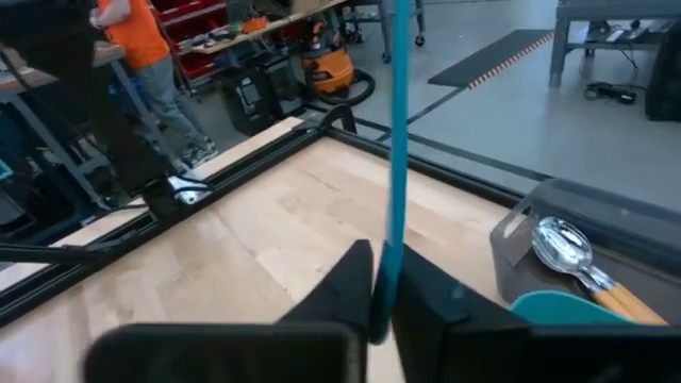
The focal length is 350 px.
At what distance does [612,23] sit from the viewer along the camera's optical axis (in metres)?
2.38

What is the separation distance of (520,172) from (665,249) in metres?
1.66

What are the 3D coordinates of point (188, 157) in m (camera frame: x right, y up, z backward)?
(-1.306, 0.308, -2.928)

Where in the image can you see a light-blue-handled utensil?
(396,117)

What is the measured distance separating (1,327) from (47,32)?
18.32 inches

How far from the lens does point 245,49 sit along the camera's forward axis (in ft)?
10.75

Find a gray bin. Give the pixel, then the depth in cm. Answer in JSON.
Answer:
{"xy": [596, 230], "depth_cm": 39.2}

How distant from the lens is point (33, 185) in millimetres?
2270

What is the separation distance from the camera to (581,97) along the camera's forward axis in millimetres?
2342

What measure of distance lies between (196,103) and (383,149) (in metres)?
4.07

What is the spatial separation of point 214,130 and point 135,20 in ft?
4.04

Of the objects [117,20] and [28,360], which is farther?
[117,20]

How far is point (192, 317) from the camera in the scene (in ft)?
1.51

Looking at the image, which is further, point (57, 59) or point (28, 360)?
point (28, 360)

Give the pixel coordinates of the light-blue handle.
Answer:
(388, 250)

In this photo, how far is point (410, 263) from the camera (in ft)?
0.28

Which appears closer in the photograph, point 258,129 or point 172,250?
point 172,250

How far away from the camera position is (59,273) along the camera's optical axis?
22.75 inches

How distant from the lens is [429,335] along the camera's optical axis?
0.07m

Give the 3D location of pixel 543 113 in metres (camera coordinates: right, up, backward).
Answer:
(1.349, 0.543, -2.299)
